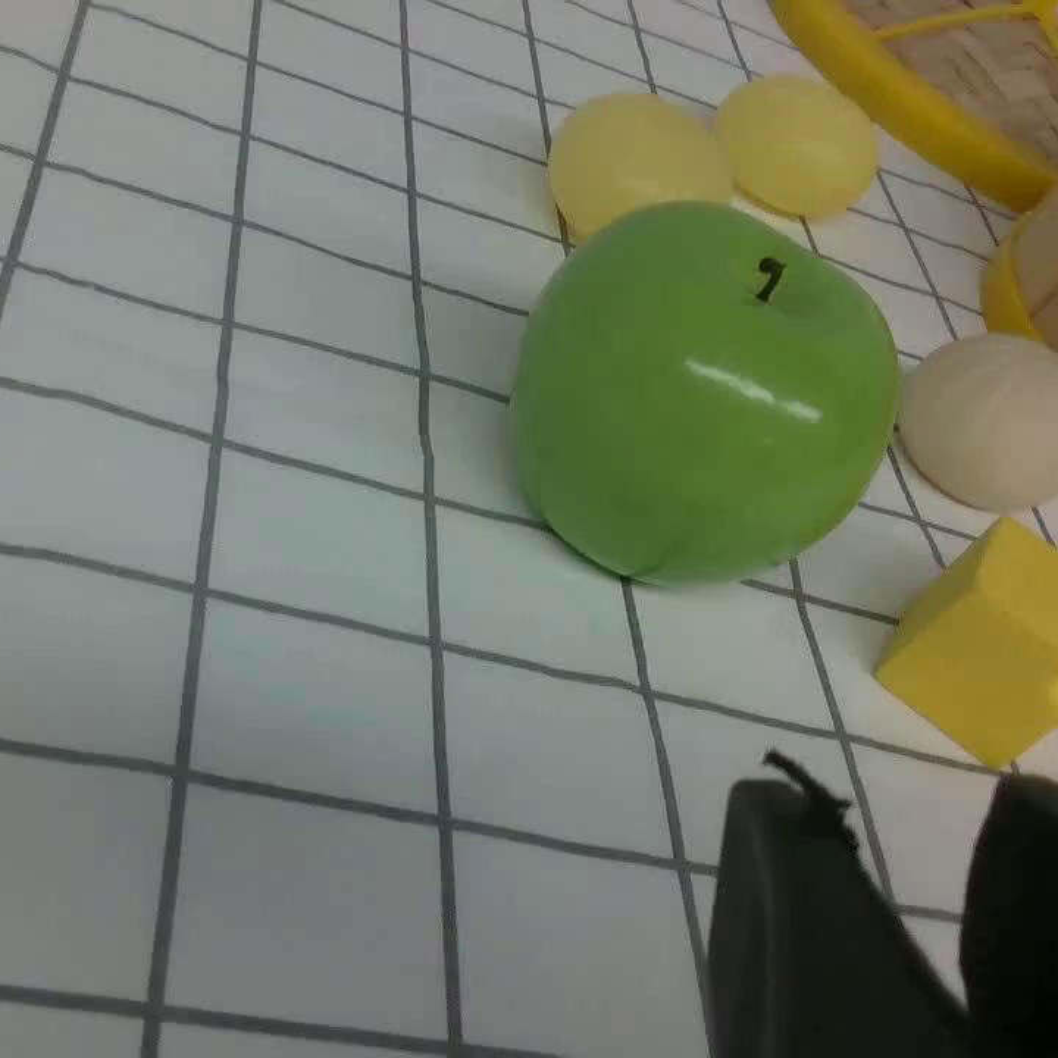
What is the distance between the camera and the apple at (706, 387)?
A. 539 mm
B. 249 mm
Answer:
B
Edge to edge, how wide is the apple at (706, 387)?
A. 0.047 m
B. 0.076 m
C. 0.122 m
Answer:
B
